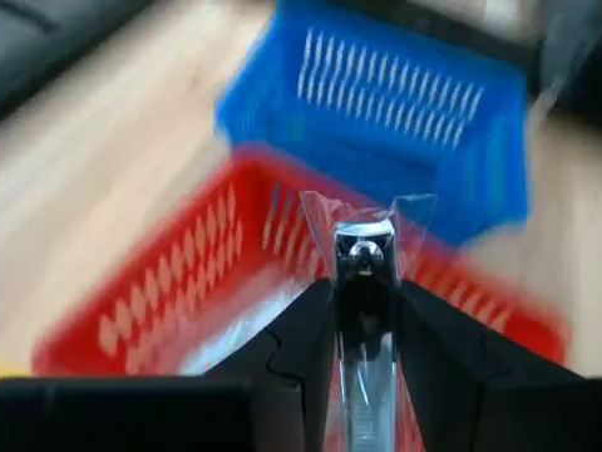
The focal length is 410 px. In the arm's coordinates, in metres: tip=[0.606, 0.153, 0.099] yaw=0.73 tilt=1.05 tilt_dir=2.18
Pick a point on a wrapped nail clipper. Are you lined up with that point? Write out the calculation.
Wrapped nail clipper: at (363, 271)
Where the gripper would land, going straight down: (367, 300)
Error right in the image ≈ -0.006 m
Error up in the image ≈ -0.002 m
Image right, in the arm's axes = (cos(yaw), sin(yaw)) = (cos(0.73), sin(0.73)) = (0.745, 0.667)
Image up, in the arm's axes = (-sin(yaw), cos(yaw)) = (-0.667, 0.745)
Move = error right × image right + error up × image up = -0.006 × (0.745, 0.667) + (-0.002) × (-0.667, 0.745) = (-0.003, -0.005) m
Target = tip + move = (0.606, 0.153) + (-0.003, -0.005) = (0.603, 0.148) m
Distance to move = √((-0.003)² + (-0.005)²) = 0.006 m
Lined up (within 0.02 m)? 0.006 < 0.02, so yes
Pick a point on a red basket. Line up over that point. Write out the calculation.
Red basket: at (196, 283)
Where the gripper would land, going straight down: (367, 300)
Error right in the image ≈ -0.056 m
Error up in the image ≈ 0.039 m
Image right, in the arm's axes = (cos(yaw), sin(yaw)) = (cos(0.73), sin(0.73)) = (0.745, 0.667)
Image up, in the arm's axes = (-sin(yaw), cos(yaw)) = (-0.667, 0.745)
Move = error right × image right + error up × image up = -0.056 × (0.745, 0.667) + 0.039 × (-0.667, 0.745) = (-0.068, -0.008) m
Target = tip + move = (0.606, 0.153) + (-0.068, -0.008) = (0.538, 0.145) m
Distance to move = √((-0.068)² + (-0.008)²) = 0.068 m
Lined up before the move (within 0.02 m)? 0.068 ≥ 0.02, so no
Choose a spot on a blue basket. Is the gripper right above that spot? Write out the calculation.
Blue basket: at (378, 107)
Where the gripper would land, going straight down: (367, 300)
Error right in the image ≈ 0.034 m
Error up in the image ≈ 0.179 m
Image right, in the arm's axes = (cos(yaw), sin(yaw)) = (cos(0.73), sin(0.73)) = (0.745, 0.667)
Image up, in the arm's axes = (-sin(yaw), cos(yaw)) = (-0.667, 0.745)
Move = error right × image right + error up × image up = 0.034 × (0.745, 0.667) + 0.179 × (-0.667, 0.745) = (-0.094, 0.156) m
Target = tip + move = (0.606, 0.153) + (-0.094, 0.156) = (0.512, 0.309) m
Distance to move = √((-0.094)² + 0.156²) = 0.182 m
Lined up (within 0.02 m)? 0.182 ≥ 0.02, so no
